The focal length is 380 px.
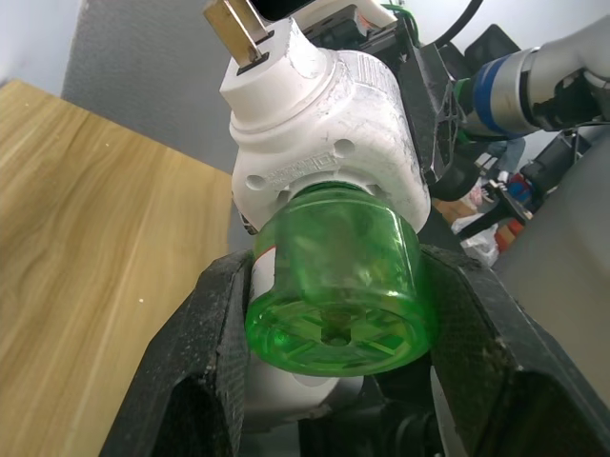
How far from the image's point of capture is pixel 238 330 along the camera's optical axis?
0.07m

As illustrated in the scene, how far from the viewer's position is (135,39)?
61.4 centimetres

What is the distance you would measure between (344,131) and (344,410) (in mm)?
385

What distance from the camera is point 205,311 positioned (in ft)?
0.22

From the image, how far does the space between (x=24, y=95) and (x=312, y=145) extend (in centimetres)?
52.2

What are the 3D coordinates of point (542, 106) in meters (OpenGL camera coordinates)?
(0.180, 0.093, -0.282)

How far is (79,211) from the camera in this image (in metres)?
0.40

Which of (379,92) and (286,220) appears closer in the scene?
(286,220)

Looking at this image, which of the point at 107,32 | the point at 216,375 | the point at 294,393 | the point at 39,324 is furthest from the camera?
the point at 107,32

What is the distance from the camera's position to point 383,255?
81 millimetres

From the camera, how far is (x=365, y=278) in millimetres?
78

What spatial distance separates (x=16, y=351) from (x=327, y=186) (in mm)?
311

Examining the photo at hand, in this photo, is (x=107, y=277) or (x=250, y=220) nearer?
(x=250, y=220)

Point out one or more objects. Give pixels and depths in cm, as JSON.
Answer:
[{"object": "bottle", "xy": [333, 287], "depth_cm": 7.8}]

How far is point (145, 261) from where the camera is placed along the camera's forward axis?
1.321 ft

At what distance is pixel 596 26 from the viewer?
25.5 centimetres

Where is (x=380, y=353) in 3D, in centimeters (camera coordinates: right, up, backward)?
(1.9, -3.1, -9.2)

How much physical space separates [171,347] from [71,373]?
29.9cm
